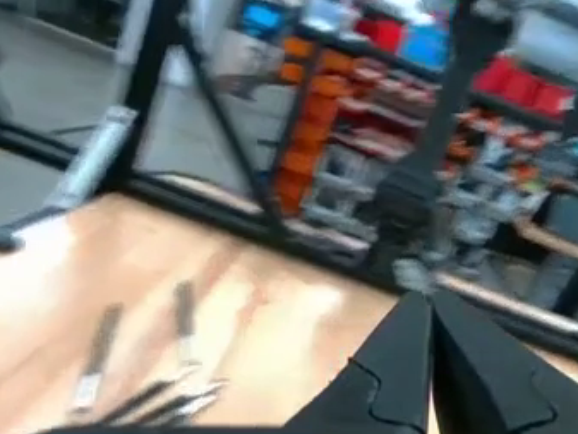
If I'm looking through this camera, how far away is the spot at (x=184, y=223)? In m, please.
about 0.72 meters

How far is it from the spot at (x=172, y=211) over to the spot at (x=467, y=218)? In m, please.
about 1.68 meters

Out of the spot at (x=479, y=155) and the spot at (x=235, y=18), which is closer in?
the spot at (x=479, y=155)

which one closer to camera, the spot at (x=172, y=211) or the spot at (x=386, y=81)?
the spot at (x=172, y=211)

Checking: how far is the spot at (x=467, y=218) from my camera right now? In m, please.
about 2.18 meters

